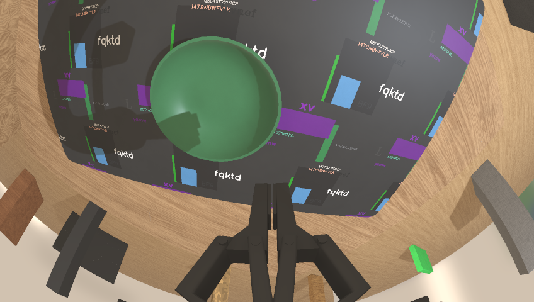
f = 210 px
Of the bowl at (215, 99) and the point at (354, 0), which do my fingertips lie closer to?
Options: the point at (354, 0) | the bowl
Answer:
the bowl
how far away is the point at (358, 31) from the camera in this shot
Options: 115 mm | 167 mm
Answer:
167 mm
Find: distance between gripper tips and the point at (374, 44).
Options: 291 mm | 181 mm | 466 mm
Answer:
181 mm
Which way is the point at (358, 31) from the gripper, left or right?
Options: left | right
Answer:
right
